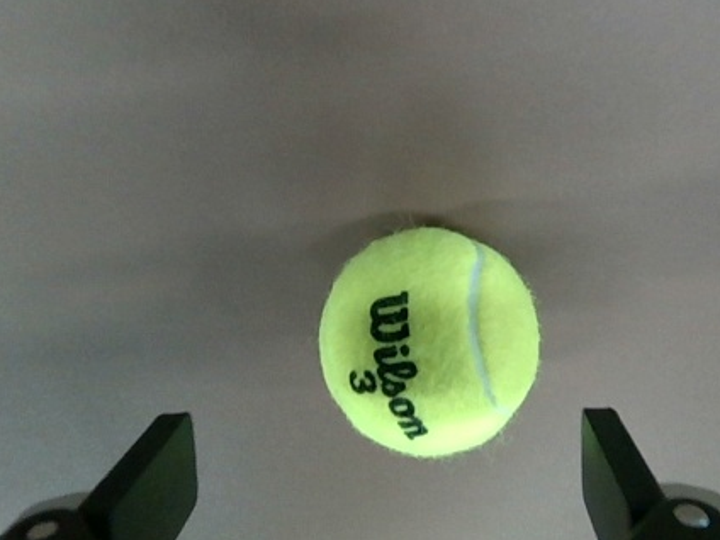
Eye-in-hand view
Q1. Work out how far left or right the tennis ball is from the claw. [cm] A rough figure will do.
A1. About 1 centimetre right, I think.

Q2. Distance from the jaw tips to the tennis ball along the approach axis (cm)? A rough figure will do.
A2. It's 1 centimetre.

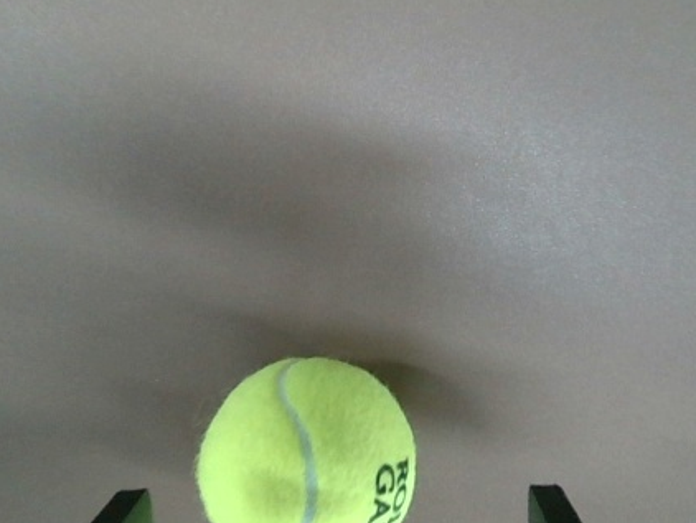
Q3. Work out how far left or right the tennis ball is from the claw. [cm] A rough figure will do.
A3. About 1 centimetre left, I think.

